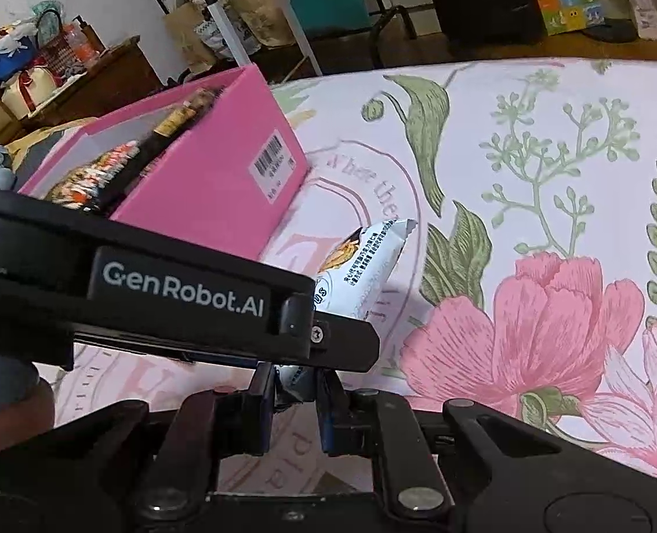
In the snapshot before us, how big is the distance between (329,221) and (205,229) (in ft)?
0.30

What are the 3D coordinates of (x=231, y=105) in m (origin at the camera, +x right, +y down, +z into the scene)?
(-0.067, -0.115, 0.285)

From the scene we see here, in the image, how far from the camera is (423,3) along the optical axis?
1.44 meters

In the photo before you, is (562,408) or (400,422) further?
(562,408)

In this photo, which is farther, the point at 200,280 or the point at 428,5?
the point at 428,5

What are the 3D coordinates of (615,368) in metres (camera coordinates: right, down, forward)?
(0.139, 0.047, 0.170)

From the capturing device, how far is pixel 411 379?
0.685 ft

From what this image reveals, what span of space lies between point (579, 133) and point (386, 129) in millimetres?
168

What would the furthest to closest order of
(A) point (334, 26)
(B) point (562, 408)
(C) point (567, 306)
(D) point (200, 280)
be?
(A) point (334, 26) → (C) point (567, 306) → (B) point (562, 408) → (D) point (200, 280)

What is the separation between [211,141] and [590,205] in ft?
0.81

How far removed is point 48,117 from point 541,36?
5.457ft

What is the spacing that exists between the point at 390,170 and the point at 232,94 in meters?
0.13

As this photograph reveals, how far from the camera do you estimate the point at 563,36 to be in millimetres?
1236

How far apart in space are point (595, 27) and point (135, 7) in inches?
74.67

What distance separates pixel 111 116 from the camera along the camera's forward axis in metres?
0.42

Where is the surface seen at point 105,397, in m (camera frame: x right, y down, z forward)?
(-0.166, 0.098, 0.283)

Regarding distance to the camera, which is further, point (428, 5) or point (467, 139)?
point (428, 5)

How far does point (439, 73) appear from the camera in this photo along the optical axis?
0.42 meters

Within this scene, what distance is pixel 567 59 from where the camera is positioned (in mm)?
369

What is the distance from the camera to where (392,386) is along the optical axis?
21.0 cm

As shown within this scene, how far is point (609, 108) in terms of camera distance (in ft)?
0.93

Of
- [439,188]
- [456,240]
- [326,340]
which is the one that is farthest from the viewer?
[439,188]

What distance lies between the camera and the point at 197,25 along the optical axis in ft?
5.16
